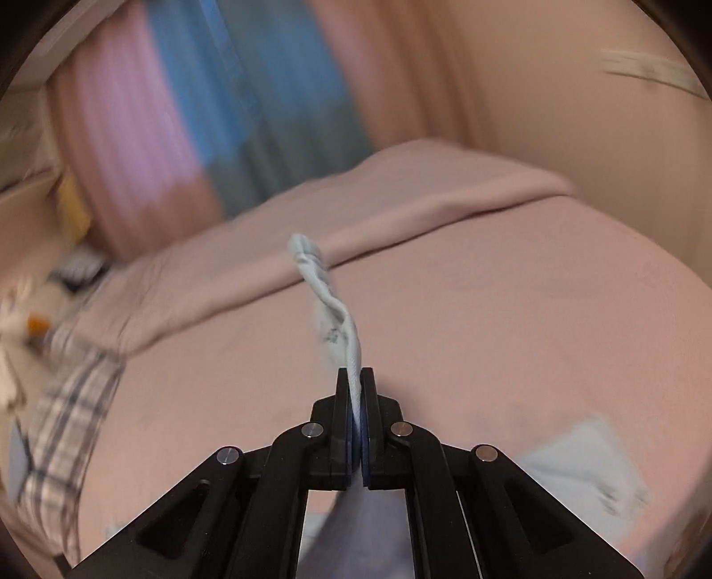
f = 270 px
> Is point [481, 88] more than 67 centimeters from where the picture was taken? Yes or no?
Yes
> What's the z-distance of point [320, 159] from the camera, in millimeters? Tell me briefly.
Along the camera's viewing axis, point [320, 159] is 1248 millimeters out.
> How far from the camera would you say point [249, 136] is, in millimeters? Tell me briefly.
In camera coordinates, point [249, 136] has a depth of 1103 millimeters.
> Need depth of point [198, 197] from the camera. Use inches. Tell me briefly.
The camera sees point [198, 197] at a depth of 48.2 inches.
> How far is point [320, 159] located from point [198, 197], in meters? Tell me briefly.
From point [320, 159] to point [198, 197] it is 0.685 meters.
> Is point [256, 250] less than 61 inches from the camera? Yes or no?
Yes
